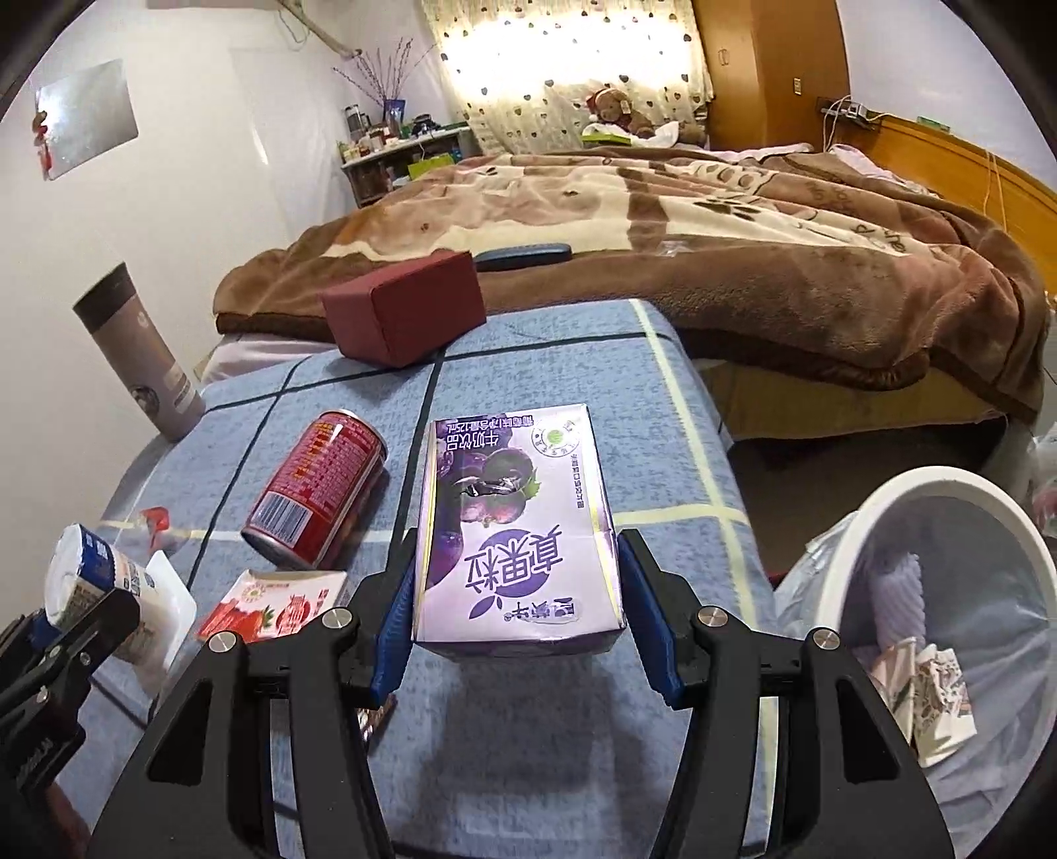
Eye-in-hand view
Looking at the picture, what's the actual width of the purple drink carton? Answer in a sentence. To fit around the purple drink carton, the fingers should spread 1.9 inches.
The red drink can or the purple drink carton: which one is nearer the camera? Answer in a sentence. Of the red drink can and the purple drink carton, the shallower in depth is the purple drink carton.
